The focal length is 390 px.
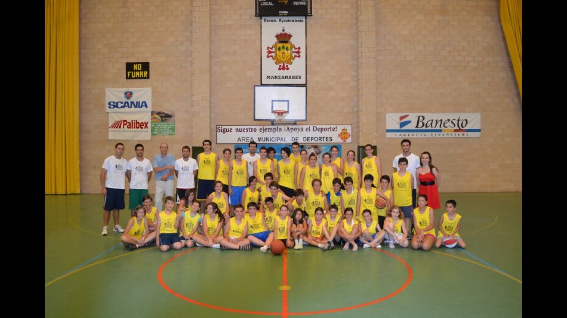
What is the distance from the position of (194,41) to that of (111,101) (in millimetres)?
3598

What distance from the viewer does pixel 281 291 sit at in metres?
4.70

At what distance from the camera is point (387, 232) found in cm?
688

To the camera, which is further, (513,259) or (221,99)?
(221,99)

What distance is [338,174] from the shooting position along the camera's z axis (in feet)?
28.4

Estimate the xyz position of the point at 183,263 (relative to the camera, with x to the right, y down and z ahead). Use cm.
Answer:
(-149, 157, 583)

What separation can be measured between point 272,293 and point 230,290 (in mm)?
514

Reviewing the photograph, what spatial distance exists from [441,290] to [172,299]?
126 inches

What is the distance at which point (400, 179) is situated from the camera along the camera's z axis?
7273mm

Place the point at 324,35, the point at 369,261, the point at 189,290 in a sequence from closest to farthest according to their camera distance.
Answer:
the point at 189,290
the point at 369,261
the point at 324,35

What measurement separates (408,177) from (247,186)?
3.25 meters

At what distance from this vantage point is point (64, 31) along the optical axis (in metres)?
13.4

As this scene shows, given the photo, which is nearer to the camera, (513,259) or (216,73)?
(513,259)

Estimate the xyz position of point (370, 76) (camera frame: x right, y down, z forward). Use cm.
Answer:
(291, -276, 1307)

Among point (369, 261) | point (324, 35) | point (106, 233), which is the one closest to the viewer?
point (369, 261)

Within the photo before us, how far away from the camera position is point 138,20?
13.4 m

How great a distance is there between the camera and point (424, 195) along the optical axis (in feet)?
22.5

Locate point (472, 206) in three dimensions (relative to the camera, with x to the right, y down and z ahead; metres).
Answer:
(5.23, 1.32, 10.80)

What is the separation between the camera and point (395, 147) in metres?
13.4

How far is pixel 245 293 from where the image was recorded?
4.62 metres

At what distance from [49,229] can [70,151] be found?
20.1 feet

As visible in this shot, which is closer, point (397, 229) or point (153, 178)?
point (397, 229)

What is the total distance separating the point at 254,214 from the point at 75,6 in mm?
11170
